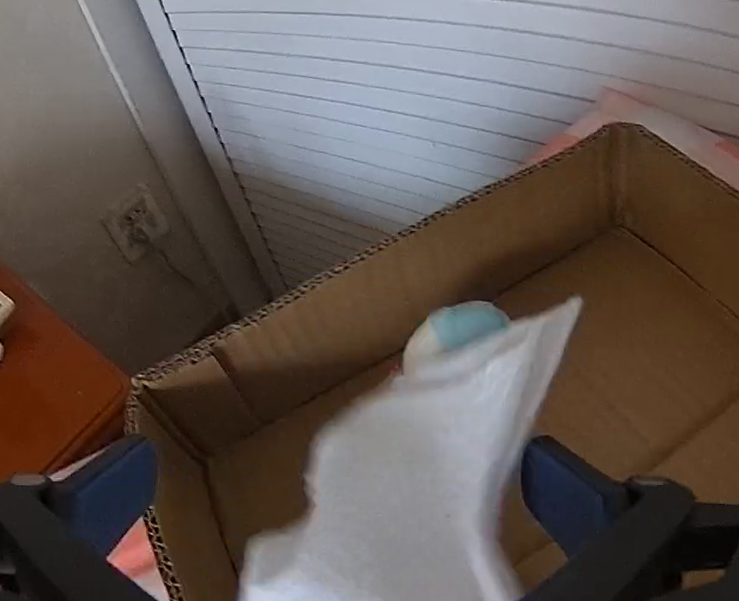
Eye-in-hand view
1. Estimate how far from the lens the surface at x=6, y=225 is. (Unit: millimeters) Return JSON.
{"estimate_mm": 692}
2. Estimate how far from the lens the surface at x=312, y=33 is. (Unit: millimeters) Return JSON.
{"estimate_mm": 561}
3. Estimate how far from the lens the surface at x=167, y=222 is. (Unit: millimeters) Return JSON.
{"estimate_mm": 879}
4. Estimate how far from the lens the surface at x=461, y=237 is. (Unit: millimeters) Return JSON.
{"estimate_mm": 263}
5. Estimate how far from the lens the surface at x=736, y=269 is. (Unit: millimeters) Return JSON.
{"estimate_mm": 240}
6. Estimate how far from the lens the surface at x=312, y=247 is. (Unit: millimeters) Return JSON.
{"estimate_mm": 867}
